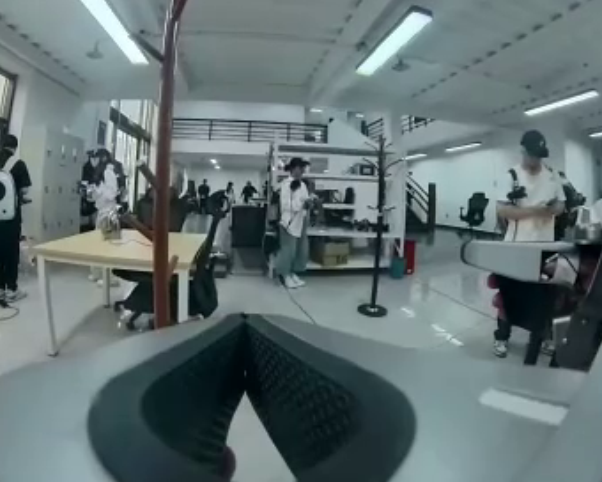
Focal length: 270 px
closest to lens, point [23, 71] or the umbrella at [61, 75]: umbrella not found
Euclidean point [185, 287]–the coat rack at [165, 147]: 1.09m
